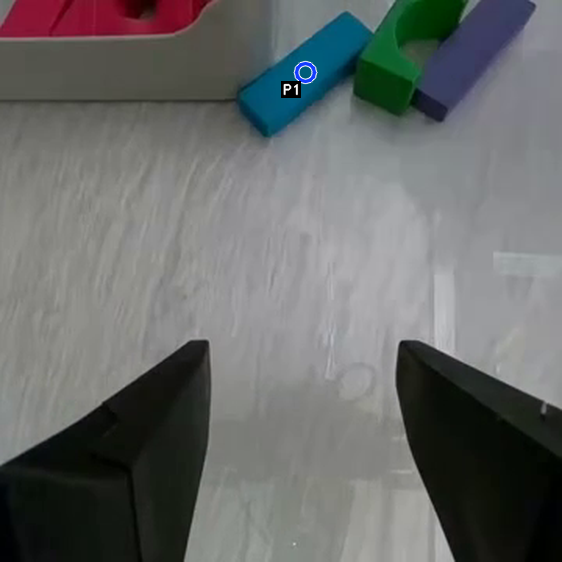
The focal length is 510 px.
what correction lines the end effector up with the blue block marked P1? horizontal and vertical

17 millimeters to the right / 64 millimeters up

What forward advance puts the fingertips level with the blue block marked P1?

approximately 187 millimeters

